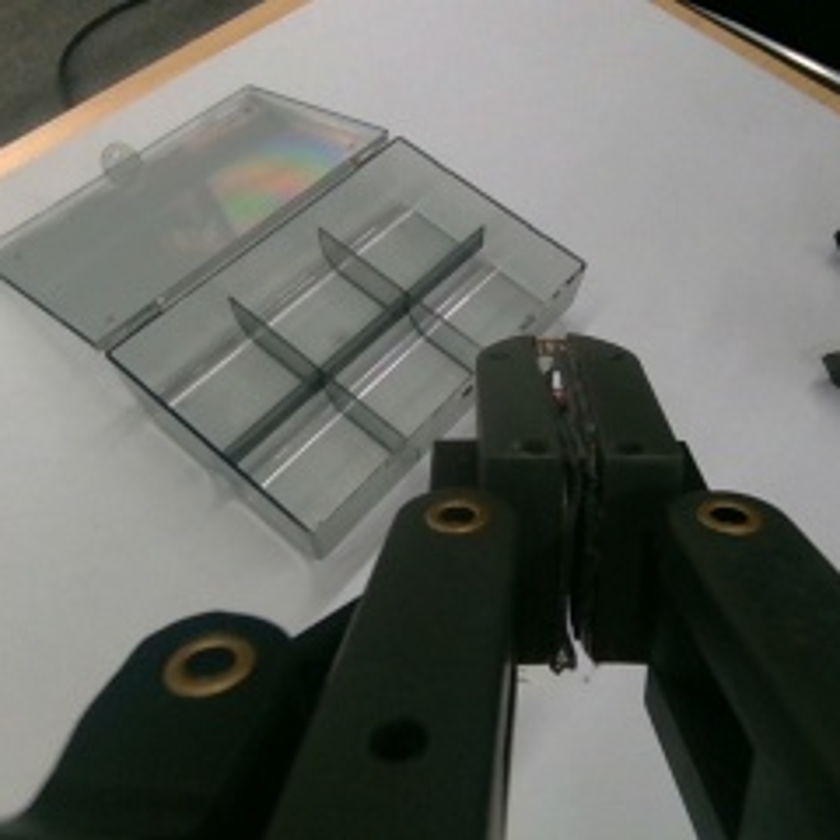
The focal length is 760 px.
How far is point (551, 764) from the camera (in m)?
0.302
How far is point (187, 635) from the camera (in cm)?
6.3
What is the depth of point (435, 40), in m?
0.505
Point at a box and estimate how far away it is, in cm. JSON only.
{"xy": [292, 274], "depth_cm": 38.8}
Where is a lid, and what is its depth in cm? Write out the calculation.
Position in the image: (138, 236)
Edges: (36, 302), (304, 105)
Size in the image = √((304 − 36)² + (302 − 105)²) = 333 px
Physical size ≈ 18.3 cm
Distance = focal length × physical size / size in the image = 760 × 18.3 / 333 = 41.8 cm
